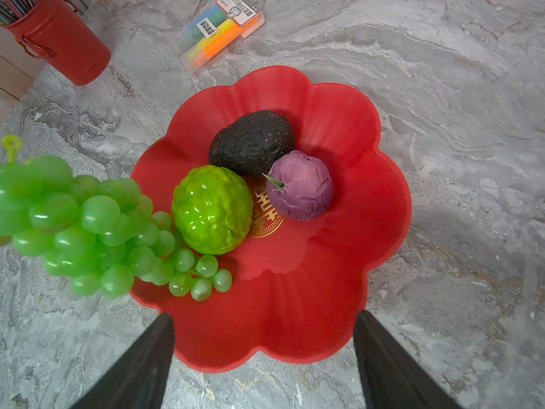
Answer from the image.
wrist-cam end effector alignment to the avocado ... left by 0.7 inches / up by 0.7 inches
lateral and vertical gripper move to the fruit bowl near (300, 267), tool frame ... right by 1.2 inches / down by 2.8 inches
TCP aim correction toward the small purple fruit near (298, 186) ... right by 1.0 inches / up by 0.0 inches
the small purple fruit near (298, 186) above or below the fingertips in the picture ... above
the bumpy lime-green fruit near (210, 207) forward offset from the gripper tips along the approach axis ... 4.2 inches
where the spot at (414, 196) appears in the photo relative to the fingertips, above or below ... above
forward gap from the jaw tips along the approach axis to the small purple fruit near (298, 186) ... 4.5 inches
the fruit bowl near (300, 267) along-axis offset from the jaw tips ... 4.2 inches
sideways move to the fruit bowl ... right by 1.2 inches
